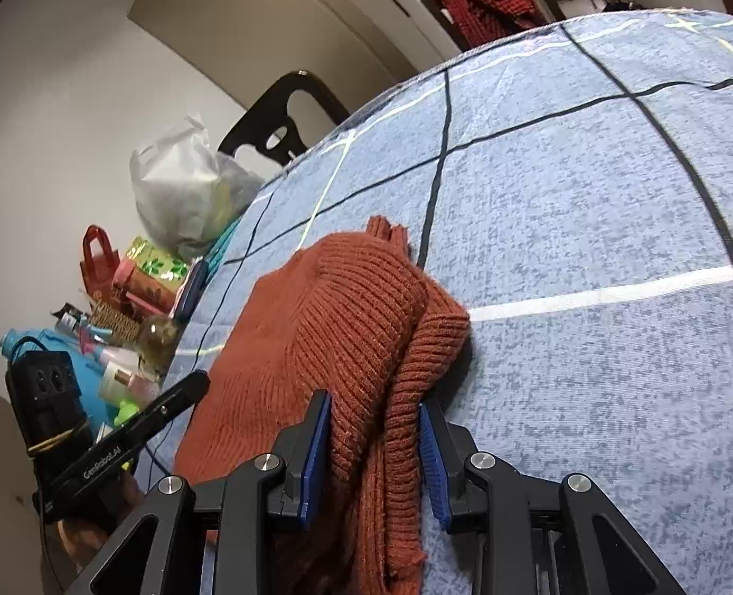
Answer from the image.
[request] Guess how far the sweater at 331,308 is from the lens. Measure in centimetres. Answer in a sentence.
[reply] The depth is 13.4 cm.
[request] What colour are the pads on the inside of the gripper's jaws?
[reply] The pads on the inside of the jaws are blue.
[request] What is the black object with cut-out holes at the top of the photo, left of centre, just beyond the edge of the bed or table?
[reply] A plastic chair
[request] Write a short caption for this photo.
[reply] Gripper holding a ribbed knit garment
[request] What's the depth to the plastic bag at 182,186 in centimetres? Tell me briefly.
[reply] Estimated at 69.0 cm.
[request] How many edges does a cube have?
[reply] Twelve edges
